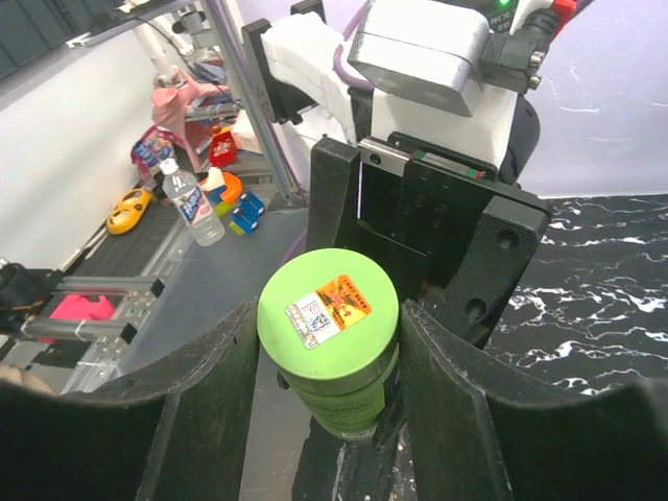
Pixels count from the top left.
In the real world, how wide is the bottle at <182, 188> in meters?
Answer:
0.060 meters
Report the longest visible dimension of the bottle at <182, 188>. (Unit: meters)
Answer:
0.198 meters
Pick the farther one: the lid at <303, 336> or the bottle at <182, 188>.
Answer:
the bottle
